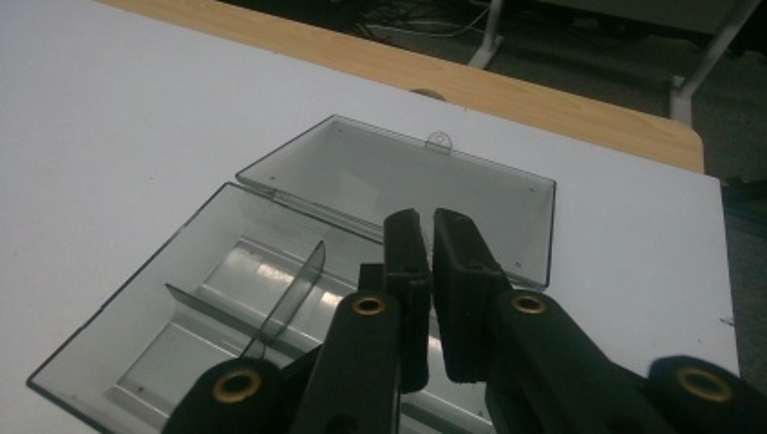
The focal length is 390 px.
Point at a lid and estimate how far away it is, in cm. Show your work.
Pixel: (353, 172)
Opposite edges: (281, 148), (550, 228)
Apparent span = sqrt((550 - 281)^2 + (228 - 148)^2) = 281 px
True span ≈ 19.0 cm
Distance = focal length * true span / apparent span = 390 * 19.0 / 281 = 26.4 cm
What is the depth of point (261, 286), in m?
0.233
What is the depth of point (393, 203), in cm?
27.5
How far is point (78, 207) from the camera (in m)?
0.269
